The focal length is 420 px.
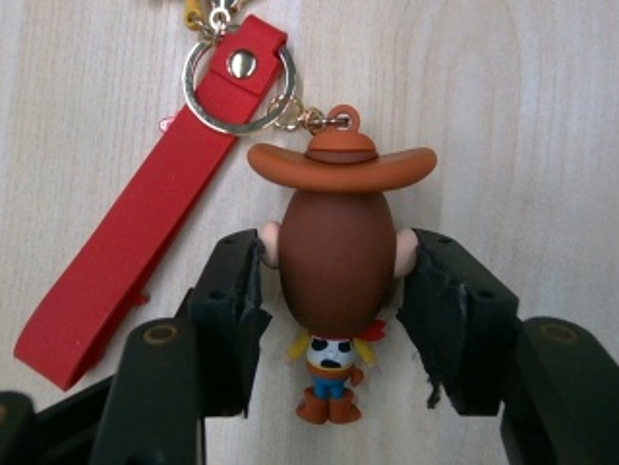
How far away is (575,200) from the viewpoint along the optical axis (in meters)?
0.11

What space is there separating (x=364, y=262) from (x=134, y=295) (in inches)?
2.54

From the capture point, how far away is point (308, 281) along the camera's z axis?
0.270 feet

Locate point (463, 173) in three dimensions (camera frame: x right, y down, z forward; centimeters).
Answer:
(4.1, -1.6, 11.3)

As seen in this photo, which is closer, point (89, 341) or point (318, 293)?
point (318, 293)

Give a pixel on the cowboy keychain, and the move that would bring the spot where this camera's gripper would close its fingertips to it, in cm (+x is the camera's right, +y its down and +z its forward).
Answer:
[335,262], offset (-0.2, -0.2, -3.4)

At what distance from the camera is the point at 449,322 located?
0.07 m

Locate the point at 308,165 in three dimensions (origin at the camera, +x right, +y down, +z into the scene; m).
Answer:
(0.000, -0.012, 0.078)

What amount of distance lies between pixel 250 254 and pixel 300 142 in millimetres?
41

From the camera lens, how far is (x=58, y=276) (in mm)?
116

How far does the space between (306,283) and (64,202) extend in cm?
7.8

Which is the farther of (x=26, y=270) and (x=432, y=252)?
(x=26, y=270)

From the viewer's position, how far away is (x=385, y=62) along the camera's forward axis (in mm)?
115

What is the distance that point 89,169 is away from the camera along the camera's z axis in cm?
11.6

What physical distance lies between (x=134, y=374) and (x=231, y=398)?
2.1 cm

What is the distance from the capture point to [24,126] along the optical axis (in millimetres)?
118

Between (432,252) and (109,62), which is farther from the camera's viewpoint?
(109,62)

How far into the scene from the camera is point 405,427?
0.362ft
